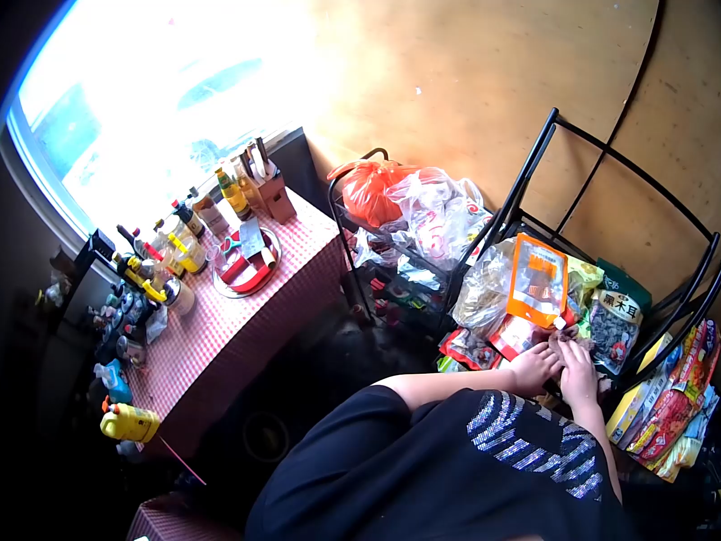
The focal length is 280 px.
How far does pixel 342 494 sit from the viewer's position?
163 mm

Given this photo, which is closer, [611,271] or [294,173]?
[611,271]

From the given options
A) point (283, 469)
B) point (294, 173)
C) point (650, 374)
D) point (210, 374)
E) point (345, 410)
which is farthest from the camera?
point (294, 173)

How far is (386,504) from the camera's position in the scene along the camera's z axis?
0.155 meters

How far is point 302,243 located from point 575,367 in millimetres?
863

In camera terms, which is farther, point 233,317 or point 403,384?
point 233,317

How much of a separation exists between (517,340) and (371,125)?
81.3cm

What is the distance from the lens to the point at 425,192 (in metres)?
0.644

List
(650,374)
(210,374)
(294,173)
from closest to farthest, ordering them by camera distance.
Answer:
(650,374) → (210,374) → (294,173)

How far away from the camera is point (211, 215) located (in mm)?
936

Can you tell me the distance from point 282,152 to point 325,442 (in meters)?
1.352

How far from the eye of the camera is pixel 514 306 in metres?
0.479

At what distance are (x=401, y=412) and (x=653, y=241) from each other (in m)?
0.692

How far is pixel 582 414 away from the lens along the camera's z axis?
328 millimetres

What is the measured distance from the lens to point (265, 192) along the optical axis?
2.865 ft

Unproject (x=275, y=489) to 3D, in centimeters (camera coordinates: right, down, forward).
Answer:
(-8.0, 17.8, 16.9)

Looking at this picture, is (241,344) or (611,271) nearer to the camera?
(611,271)

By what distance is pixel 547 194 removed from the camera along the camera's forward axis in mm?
576

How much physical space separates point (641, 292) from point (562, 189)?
1.111 feet

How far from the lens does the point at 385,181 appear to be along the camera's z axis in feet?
2.352

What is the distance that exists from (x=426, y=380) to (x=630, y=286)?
1.844 ft

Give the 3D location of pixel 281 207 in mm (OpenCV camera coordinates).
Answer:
(-290, -226, 958)

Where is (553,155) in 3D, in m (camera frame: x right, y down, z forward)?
(0.431, -0.273, 0.482)
